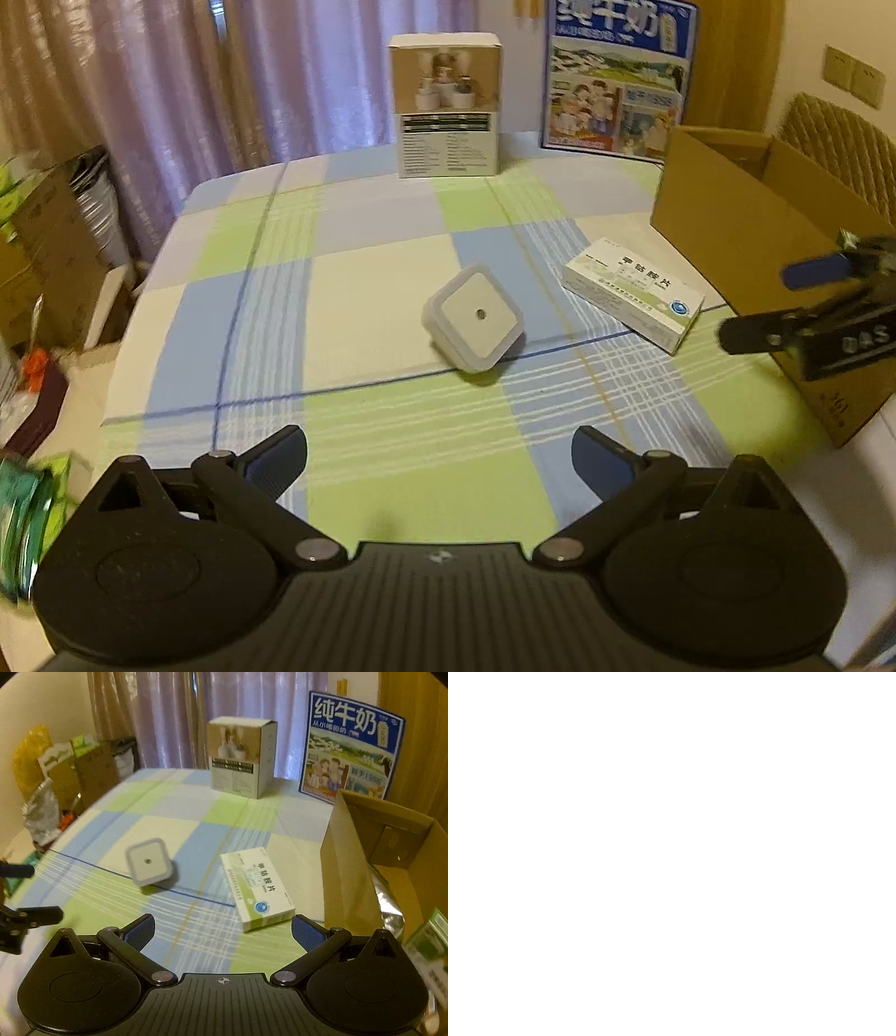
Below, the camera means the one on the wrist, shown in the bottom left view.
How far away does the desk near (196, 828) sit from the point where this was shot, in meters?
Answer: Somewhere near 0.412m.
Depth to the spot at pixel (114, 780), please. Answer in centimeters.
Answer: About 121.3cm.
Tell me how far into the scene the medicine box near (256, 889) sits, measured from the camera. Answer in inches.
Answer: It's about 10.8in away.
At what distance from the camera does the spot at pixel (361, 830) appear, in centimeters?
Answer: Close to 28.9cm.
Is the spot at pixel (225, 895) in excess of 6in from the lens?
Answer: Yes.
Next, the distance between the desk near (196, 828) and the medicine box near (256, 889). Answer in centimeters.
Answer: ~19.9cm
